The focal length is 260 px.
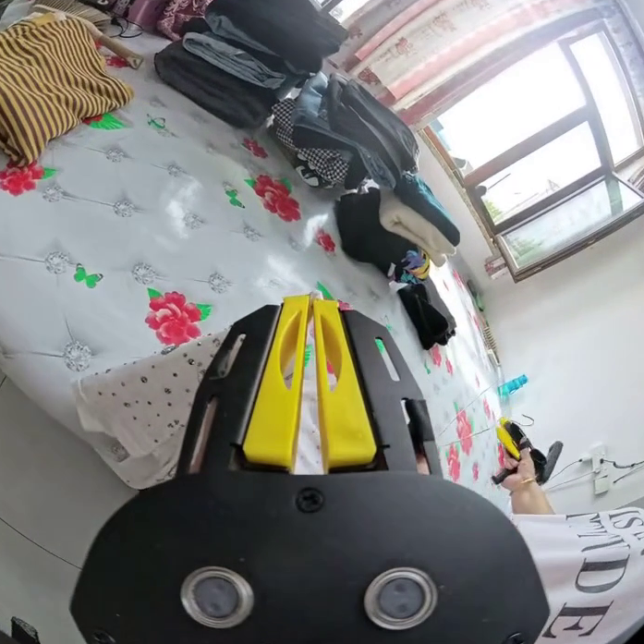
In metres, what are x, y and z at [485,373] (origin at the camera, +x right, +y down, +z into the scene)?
(1.053, 0.350, 1.481)

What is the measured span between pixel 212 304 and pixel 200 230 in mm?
132

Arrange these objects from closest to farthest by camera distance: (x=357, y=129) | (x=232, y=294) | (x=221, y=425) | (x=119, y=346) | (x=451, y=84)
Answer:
(x=221, y=425), (x=119, y=346), (x=232, y=294), (x=357, y=129), (x=451, y=84)

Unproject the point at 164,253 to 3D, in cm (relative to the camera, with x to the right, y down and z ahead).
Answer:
(-22.5, -9.4, 32.2)

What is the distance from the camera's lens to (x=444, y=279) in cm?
150.8

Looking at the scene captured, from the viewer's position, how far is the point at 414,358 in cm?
75.7

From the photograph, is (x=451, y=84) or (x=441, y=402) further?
(x=451, y=84)

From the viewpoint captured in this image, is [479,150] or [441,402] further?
[479,150]

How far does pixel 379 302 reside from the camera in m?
0.73

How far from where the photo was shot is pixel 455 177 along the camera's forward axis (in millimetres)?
1663

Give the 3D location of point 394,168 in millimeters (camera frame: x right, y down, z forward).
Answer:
(188, -388, 579)

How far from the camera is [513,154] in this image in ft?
4.78

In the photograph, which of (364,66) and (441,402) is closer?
(441,402)

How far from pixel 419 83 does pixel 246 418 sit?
1.89 m

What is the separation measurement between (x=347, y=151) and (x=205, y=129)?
35.0 centimetres

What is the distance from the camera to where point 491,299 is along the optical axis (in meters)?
2.11

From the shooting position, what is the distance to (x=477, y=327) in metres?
1.75

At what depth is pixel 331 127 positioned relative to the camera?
491mm

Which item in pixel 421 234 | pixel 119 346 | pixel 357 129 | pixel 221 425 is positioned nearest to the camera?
pixel 221 425

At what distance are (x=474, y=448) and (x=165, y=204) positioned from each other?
128.1 cm

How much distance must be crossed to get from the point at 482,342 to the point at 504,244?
921 mm

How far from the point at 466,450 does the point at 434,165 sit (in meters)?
1.73

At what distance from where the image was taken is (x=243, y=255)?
43.0 cm
